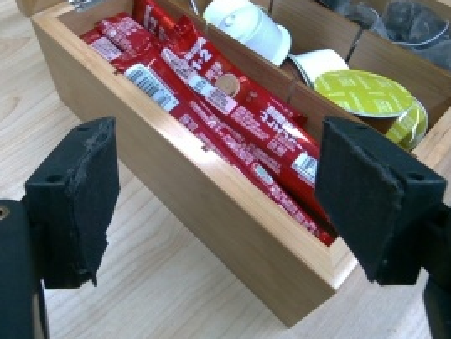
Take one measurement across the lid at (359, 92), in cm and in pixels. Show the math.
Physical size ≈ 5.2 cm
Edges: (314, 81), (410, 105)
Size in the image = sqrt((410 - 314)^2 + (105 - 81)^2) = 99 px
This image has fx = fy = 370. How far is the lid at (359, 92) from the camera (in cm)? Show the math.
Depth = focal length * physical size / size in the image = 370 * 5.2 / 99 = 19.4 cm
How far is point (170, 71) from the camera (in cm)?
20.4
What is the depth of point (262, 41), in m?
0.229
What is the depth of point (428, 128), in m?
0.225
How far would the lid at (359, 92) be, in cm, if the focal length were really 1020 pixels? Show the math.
Depth = focal length * physical size / size in the image = 1020 * 5.2 / 99 = 53.6 cm
